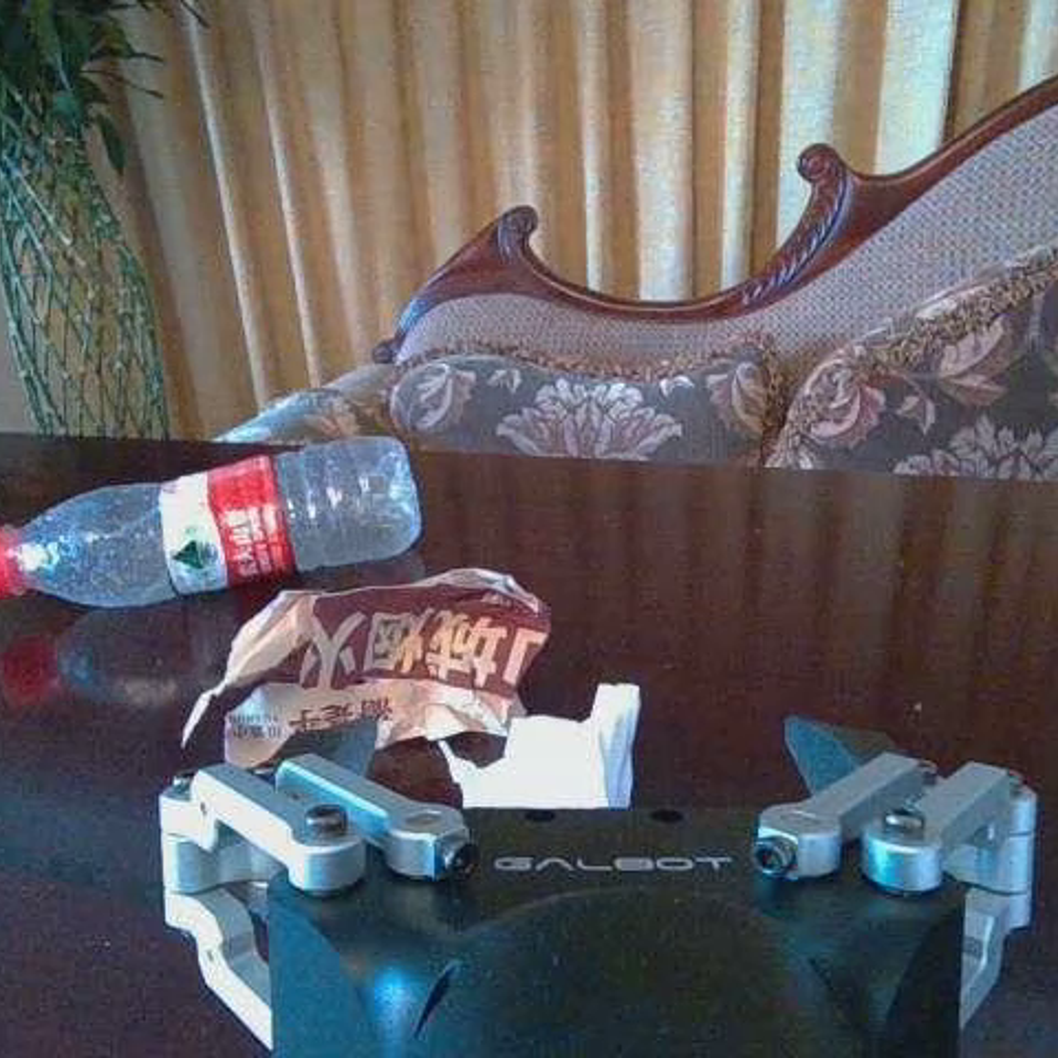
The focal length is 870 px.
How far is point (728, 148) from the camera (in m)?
1.994
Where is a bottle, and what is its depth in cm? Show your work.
Pixel: (322, 505)
Endpoints: (176, 478), (198, 591)
Apparent span = √((198 − 176)² + (591 − 478)²) = 115 px
Real span ≈ 5.4 cm
Distance = focal length × real span / apparent span = 870 × 5.4 / 115 = 40.9 cm
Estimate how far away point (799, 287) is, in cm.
156.5
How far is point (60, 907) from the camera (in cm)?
24.6
